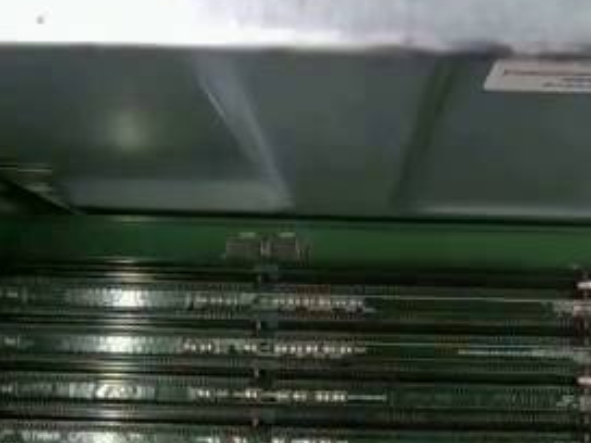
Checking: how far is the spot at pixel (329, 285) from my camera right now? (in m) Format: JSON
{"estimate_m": 0.189}

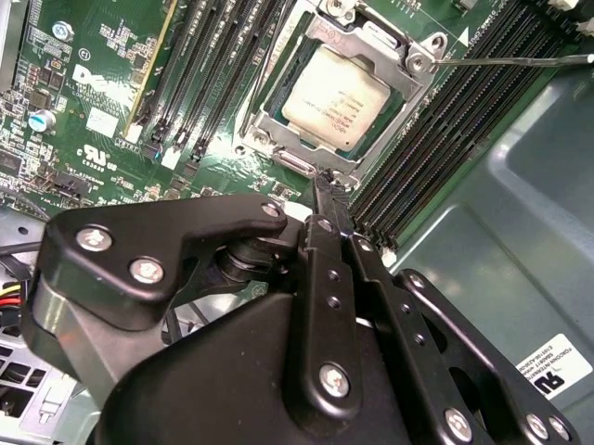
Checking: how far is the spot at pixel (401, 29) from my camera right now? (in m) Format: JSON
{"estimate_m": 0.168}

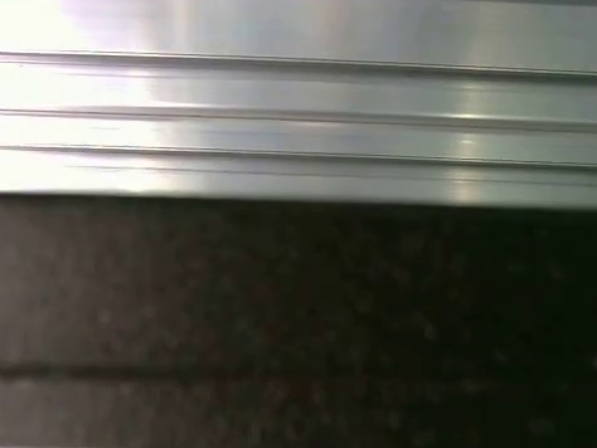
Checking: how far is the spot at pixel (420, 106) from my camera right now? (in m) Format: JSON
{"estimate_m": 0.208}

